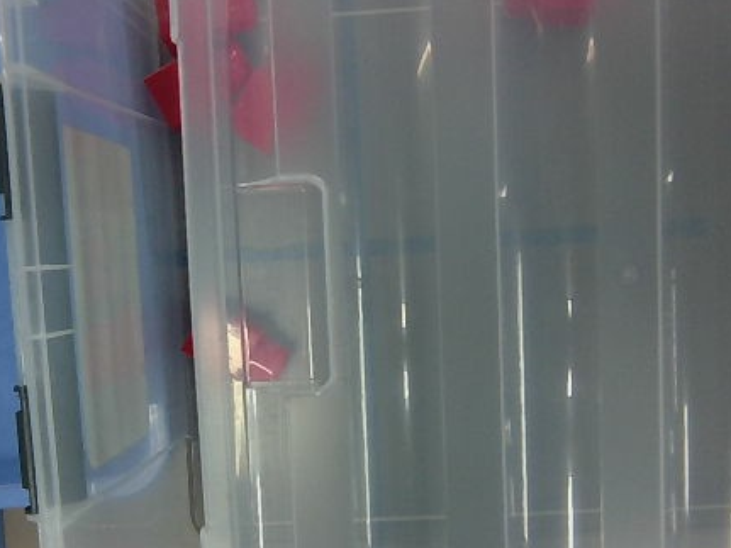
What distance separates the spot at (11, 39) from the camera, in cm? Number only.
30.2
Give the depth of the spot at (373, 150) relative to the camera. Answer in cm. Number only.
46.8
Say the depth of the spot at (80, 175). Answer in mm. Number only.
341
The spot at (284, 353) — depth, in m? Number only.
0.472
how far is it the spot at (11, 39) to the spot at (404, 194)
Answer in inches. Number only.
9.3
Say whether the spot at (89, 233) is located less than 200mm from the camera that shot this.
no
